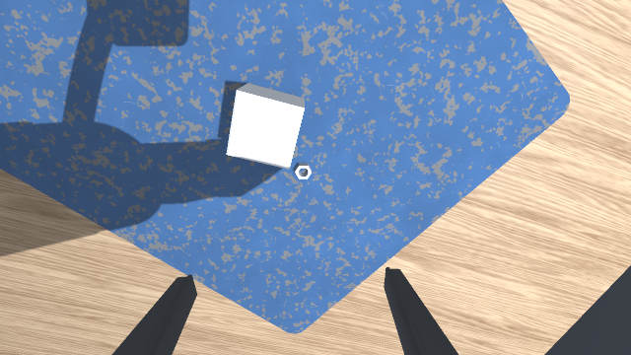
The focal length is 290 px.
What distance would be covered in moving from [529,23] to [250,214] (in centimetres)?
27.9

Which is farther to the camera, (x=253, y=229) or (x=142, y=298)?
(x=142, y=298)

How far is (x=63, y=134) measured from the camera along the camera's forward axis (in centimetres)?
24.2

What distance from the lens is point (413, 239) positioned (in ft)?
0.976

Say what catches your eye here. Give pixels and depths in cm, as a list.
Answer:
- cube [265,125]: 19.8 cm
- nut [303,175]: 26.1 cm

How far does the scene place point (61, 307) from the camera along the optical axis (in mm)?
321

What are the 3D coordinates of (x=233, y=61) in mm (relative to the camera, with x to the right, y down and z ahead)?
(-63, -89, 224)

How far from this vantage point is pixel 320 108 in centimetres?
24.1

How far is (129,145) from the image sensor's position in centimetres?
24.7

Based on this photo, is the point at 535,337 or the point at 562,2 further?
the point at 535,337

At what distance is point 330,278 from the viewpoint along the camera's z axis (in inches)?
12.40

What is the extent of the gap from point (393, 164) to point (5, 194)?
13.94 inches

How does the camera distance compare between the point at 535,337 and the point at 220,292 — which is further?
the point at 535,337

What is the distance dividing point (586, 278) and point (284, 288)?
34.3cm

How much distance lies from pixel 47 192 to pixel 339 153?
0.265 meters

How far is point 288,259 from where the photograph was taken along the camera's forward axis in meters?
0.303

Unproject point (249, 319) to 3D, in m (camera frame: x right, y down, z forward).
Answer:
(-0.076, 0.165, 0.339)

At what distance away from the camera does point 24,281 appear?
305 mm
